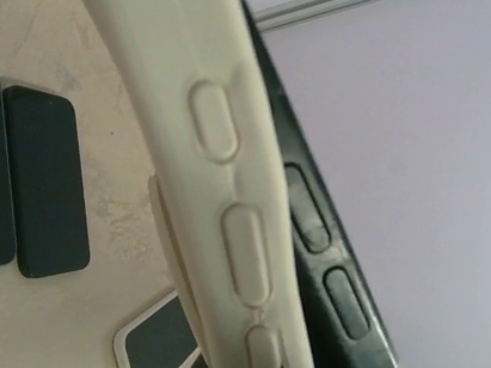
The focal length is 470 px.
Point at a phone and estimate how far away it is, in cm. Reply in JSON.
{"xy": [45, 164], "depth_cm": 36.6}
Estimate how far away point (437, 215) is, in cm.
73.2
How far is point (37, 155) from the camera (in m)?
0.359
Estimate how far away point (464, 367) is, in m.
0.716
